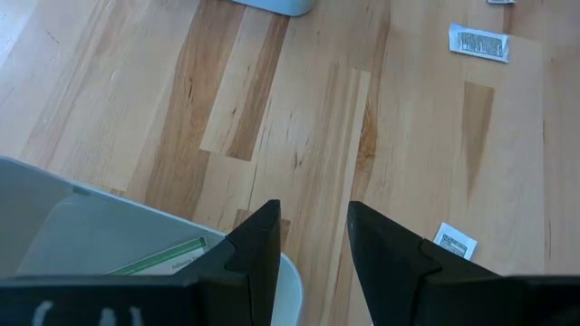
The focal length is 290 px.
distance camera the green-white strip Answer: 8.7 in
wondering how long the small white packet at (474, 42) is Answer: 2.6 in
